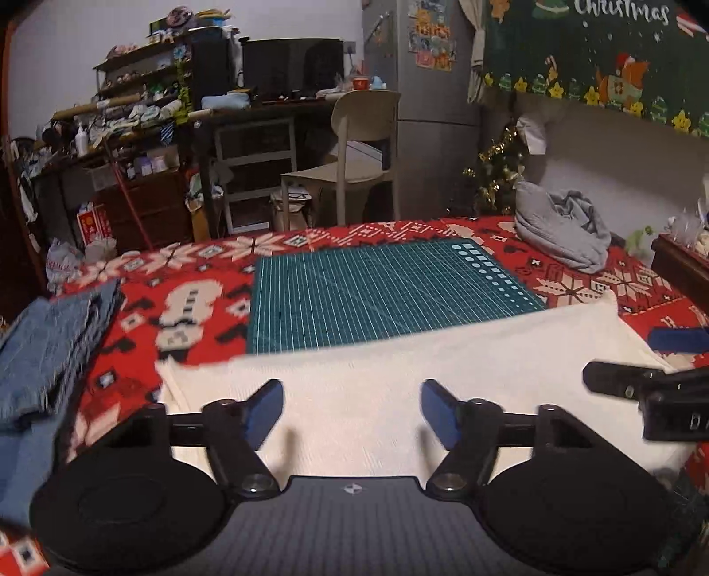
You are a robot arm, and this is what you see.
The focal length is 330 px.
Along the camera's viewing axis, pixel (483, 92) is 125 cm out.
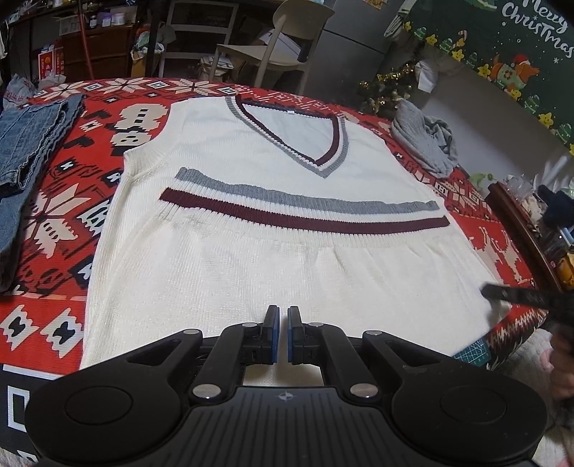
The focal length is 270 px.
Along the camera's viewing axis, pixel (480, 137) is 98 cm out.
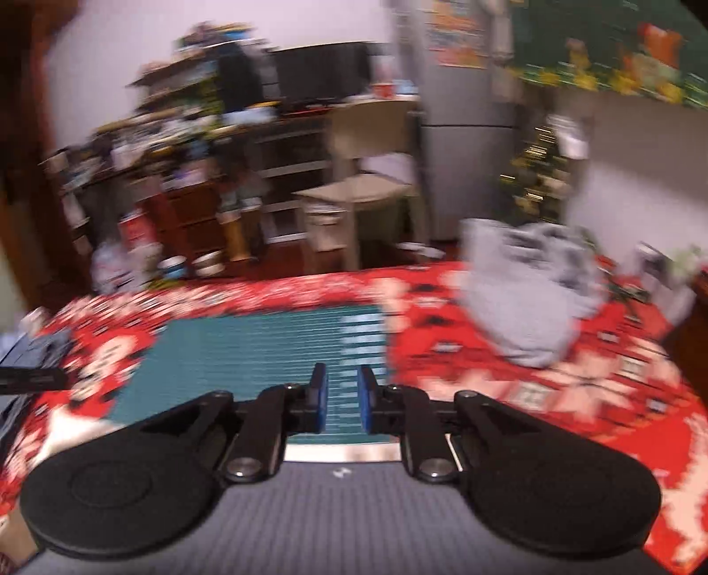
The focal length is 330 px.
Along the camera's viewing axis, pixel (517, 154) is 137 cm out.
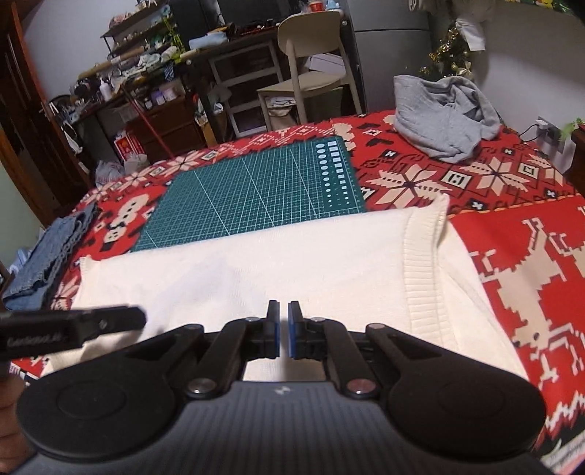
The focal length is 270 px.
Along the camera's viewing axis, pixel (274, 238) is 25 cm out.
